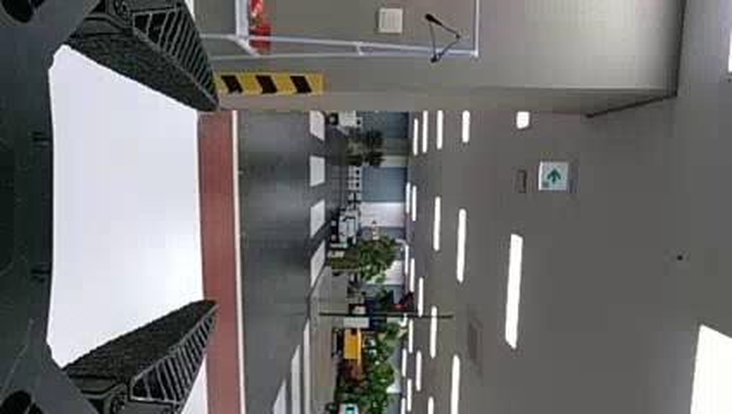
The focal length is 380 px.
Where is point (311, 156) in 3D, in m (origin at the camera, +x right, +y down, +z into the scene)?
(-0.974, -0.881, 6.683)

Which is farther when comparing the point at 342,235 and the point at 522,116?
the point at 342,235

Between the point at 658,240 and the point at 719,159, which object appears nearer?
the point at 719,159

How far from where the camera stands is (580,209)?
112.74 inches

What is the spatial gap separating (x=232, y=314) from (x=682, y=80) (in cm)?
332.0

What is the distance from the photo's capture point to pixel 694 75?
73.34 inches

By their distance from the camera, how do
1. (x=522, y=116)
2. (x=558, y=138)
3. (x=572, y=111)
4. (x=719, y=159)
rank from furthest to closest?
(x=522, y=116) > (x=558, y=138) > (x=572, y=111) > (x=719, y=159)

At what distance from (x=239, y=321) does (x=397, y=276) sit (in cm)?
872.5

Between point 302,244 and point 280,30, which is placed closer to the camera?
point 280,30

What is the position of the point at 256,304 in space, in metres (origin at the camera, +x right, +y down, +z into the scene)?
(-1.067, 0.964, 3.626)

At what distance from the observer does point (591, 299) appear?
8.927ft

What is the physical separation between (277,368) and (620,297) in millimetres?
3590

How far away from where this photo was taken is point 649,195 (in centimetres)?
216.1

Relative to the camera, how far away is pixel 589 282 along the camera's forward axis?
9.040ft

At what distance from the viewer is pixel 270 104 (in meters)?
2.423

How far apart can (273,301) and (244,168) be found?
1.705m

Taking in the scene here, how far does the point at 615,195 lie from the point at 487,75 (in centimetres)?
129.3

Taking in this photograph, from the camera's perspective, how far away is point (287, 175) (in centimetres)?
487.7

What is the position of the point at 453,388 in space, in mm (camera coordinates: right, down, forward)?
(1565, 3312, 6698)

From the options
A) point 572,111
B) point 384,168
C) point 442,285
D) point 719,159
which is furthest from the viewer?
point 384,168

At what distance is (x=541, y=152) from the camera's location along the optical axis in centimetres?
355.2

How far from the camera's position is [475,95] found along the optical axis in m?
2.196

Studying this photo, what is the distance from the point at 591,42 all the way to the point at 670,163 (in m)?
0.789
